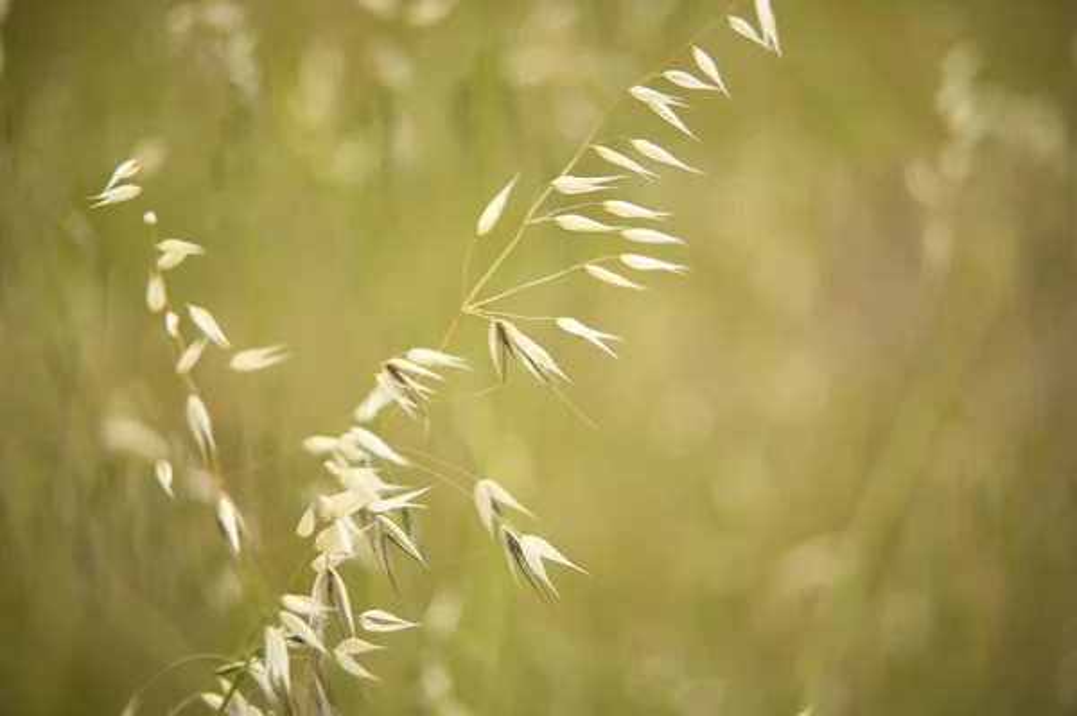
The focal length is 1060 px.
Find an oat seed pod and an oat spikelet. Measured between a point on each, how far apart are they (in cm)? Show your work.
Oat seed pod: at (661, 155), depth ≈ 30.0 cm
Oat spikelet: at (523, 352), depth ≈ 28.4 cm
Difference across the image ≈ 6.8 cm
Depth difference = 30.0 − 28.4 = 1.6 cm
Straight-line distance = √(difference across the image² + depth difference²) = √(6.8² + 1.6²) = 7.0 cm
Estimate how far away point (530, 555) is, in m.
0.274
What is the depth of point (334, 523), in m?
0.269
